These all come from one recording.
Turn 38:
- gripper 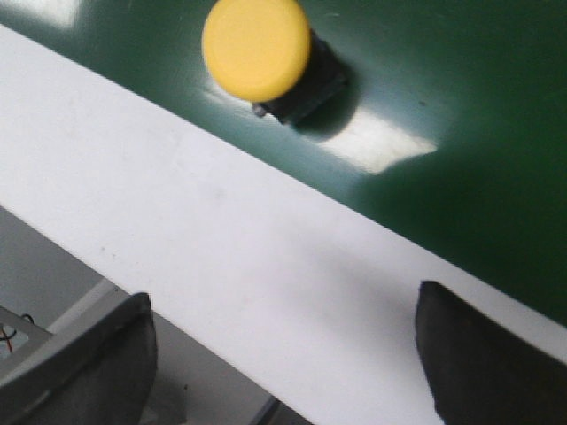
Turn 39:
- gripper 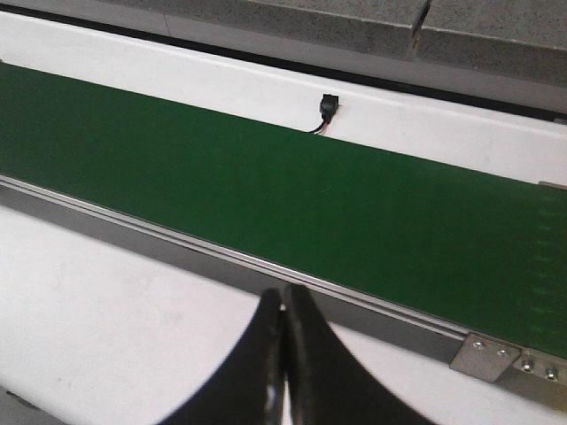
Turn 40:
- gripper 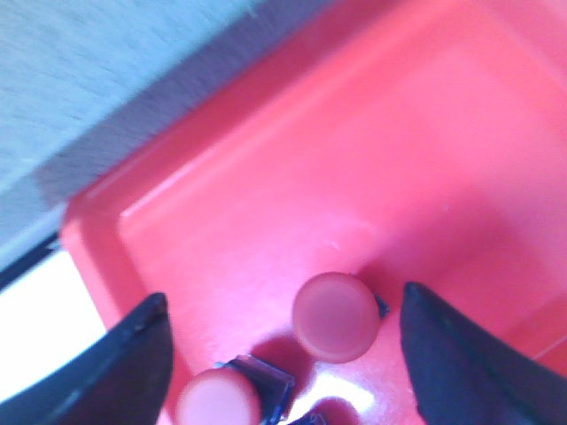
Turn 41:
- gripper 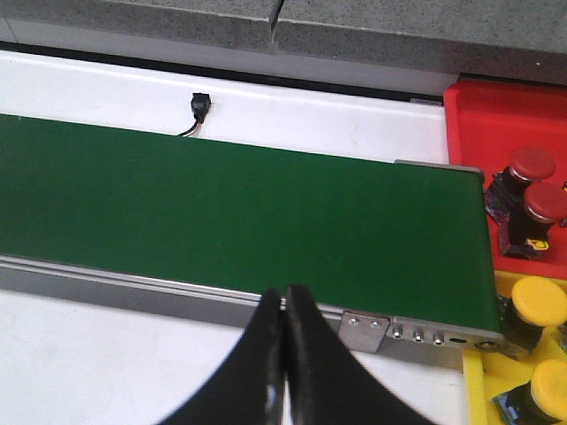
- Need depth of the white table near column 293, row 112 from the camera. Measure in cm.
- about 53.8 centimetres
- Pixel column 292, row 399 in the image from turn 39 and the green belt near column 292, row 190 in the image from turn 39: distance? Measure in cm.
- about 29.9 centimetres
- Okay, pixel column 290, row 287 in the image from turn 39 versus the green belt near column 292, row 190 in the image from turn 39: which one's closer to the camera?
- pixel column 290, row 287 in the image from turn 39
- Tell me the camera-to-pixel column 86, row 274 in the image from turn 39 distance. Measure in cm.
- about 42.9 centimetres
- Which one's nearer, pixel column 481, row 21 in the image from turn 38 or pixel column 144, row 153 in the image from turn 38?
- pixel column 481, row 21 in the image from turn 38
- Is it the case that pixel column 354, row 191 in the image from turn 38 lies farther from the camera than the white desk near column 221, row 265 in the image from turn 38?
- no
